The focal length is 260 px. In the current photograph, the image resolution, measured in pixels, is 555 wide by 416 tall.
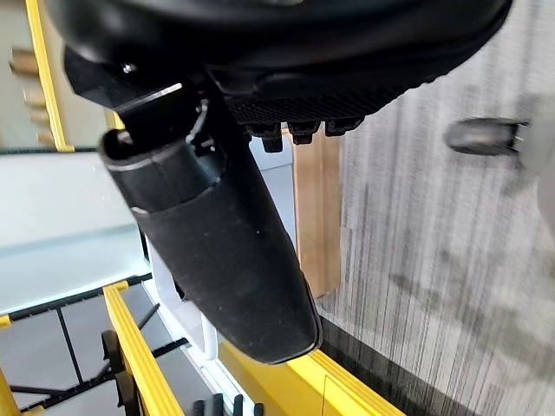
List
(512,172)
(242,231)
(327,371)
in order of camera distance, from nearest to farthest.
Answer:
(242,231) → (512,172) → (327,371)

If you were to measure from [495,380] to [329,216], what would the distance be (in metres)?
0.538

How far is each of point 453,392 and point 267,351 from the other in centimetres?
82.9

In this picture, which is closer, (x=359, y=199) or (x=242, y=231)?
(x=242, y=231)

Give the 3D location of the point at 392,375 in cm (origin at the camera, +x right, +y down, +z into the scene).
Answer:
(34.3, 47.4, 77.6)

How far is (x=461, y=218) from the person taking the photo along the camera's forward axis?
0.588 meters

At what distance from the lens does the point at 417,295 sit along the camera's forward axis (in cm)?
68.8

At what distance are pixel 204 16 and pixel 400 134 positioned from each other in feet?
2.360

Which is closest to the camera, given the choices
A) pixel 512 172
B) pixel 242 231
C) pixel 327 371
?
pixel 242 231

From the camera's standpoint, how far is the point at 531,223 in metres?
0.498

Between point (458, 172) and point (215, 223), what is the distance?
0.669m

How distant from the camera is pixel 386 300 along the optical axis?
76.0 cm

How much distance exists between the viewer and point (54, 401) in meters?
1.030

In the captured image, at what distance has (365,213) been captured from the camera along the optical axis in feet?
2.543

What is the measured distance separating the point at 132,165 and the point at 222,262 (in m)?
0.030

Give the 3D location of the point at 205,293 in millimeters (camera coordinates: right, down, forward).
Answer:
(-19, 21, 70)

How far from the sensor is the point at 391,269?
2.409 ft

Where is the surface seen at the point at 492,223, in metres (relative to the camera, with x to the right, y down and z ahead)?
(0.449, 0.016, 0.544)

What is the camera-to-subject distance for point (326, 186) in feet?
2.478

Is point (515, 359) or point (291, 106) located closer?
point (291, 106)

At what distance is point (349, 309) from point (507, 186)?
0.556m

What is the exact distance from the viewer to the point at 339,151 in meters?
0.779
